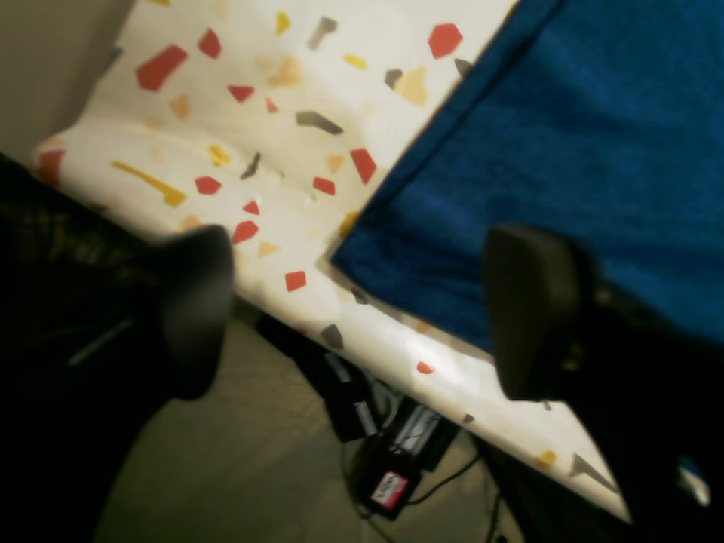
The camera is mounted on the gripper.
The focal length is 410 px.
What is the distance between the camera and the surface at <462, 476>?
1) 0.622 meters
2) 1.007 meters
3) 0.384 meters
2) 1.007 meters
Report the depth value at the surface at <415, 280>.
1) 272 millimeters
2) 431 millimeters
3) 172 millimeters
3) 172 millimeters
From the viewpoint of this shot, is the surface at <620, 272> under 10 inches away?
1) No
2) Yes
2) Yes
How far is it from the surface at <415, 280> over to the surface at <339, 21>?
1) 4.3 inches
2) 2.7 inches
1) 4.3 inches
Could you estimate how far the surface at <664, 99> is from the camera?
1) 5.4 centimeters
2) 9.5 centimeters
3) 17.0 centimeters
3) 17.0 centimeters
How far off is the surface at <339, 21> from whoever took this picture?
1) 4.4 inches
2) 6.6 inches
2) 6.6 inches
